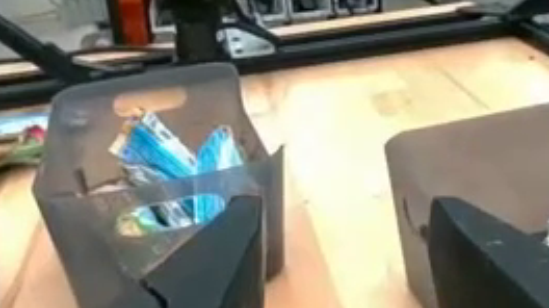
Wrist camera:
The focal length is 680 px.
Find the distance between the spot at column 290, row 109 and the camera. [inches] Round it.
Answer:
25
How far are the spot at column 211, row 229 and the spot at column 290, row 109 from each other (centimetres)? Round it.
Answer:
56
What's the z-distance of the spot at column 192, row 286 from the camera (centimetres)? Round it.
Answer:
7
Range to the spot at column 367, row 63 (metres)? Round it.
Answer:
0.74
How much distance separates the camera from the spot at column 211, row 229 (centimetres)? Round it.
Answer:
9
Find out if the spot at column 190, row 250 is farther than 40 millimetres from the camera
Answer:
Yes
